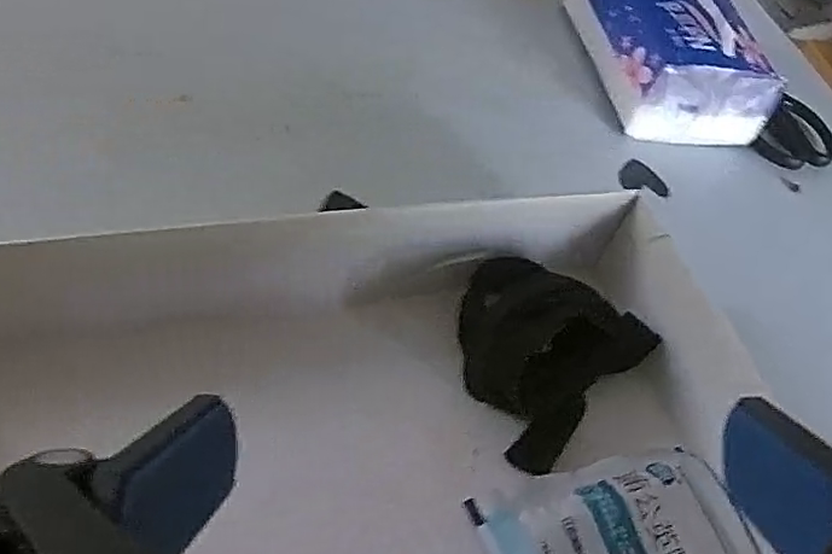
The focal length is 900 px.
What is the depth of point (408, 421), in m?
0.317
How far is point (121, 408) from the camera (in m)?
0.282
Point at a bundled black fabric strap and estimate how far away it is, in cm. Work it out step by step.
Pixel: (539, 336)
Edge pixels: (463, 296), (585, 399)
Span in pixels = sqrt((585 - 463)^2 + (399 - 296)^2) = 160 px
Actual span: about 6.1 cm
Distance = focal length * actual span / span in pixels = 900 * 6.1 / 160 = 34.3 cm
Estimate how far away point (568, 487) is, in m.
0.309
